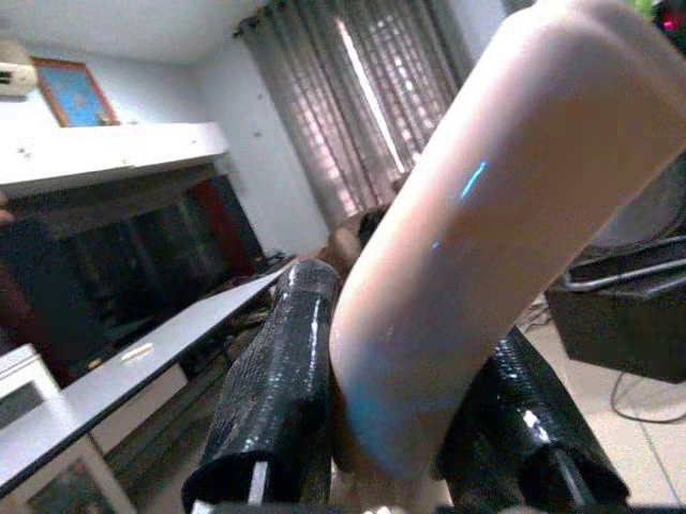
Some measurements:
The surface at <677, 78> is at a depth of 63 millimeters.
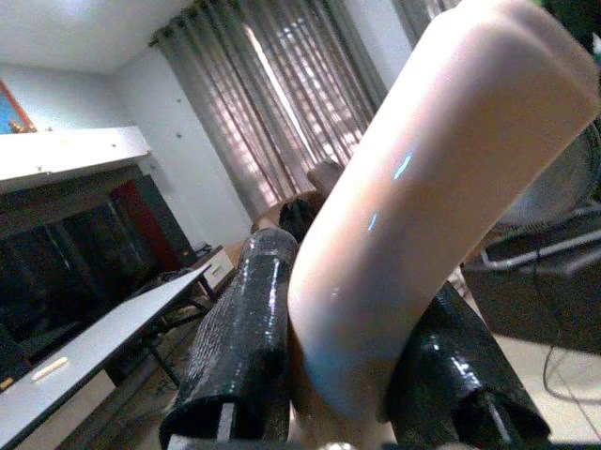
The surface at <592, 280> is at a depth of 893 millimeters.
